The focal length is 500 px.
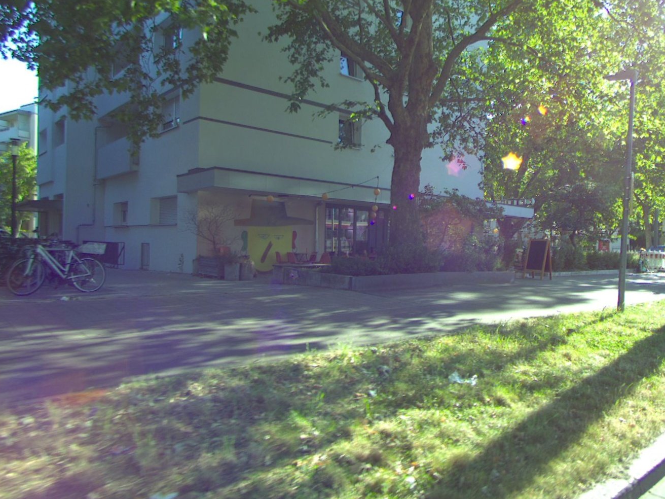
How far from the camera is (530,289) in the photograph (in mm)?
12706

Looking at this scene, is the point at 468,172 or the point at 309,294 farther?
the point at 468,172

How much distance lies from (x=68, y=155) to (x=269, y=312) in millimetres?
19351

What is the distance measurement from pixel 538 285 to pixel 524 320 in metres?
6.36

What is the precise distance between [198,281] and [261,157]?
621 centimetres

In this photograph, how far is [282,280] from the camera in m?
13.0

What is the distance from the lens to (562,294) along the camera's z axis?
11.9 m

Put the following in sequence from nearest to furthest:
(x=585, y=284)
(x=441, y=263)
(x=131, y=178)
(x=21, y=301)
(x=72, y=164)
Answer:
(x=21, y=301) < (x=441, y=263) < (x=585, y=284) < (x=131, y=178) < (x=72, y=164)

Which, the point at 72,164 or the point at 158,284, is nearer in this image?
the point at 158,284

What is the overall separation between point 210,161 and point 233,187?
5.19 ft

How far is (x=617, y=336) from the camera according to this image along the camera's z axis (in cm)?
741

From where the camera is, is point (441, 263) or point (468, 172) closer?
point (441, 263)

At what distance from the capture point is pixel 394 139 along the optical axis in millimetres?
13353

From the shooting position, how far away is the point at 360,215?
22.0m

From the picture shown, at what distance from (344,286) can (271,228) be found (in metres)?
7.36

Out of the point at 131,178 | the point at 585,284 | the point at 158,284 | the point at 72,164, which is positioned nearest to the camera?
the point at 158,284

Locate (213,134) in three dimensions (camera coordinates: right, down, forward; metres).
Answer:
(-3.91, -3.64, 16.43)

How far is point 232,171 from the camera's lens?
14.8 m

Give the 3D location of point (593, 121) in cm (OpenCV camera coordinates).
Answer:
(771, -361, 1490)

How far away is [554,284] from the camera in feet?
48.2

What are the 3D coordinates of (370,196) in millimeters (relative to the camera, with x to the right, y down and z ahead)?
(1386, -1891, 18599)

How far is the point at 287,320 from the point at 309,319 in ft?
1.05

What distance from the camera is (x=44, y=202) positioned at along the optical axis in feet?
73.5
